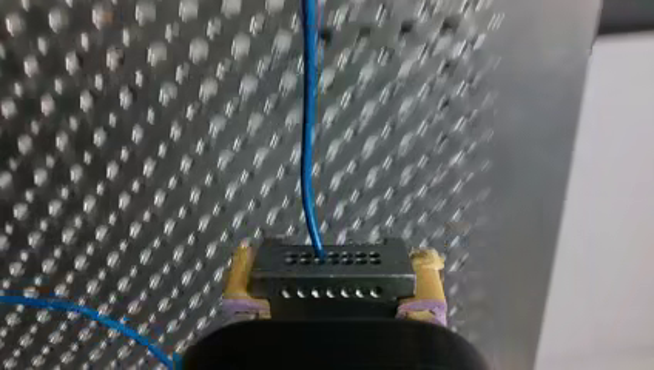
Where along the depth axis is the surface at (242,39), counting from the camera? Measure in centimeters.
Approx. 21.8cm.

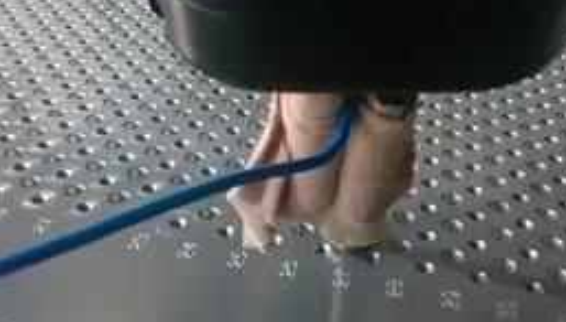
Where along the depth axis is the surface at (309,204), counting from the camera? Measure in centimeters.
Approx. 23.0cm.

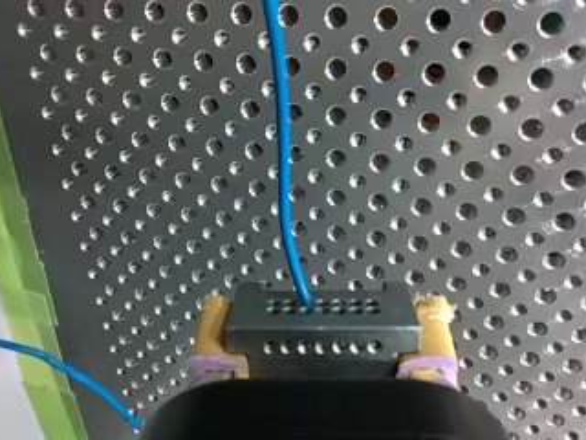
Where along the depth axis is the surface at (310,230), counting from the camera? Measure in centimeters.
Approx. 27.5cm.

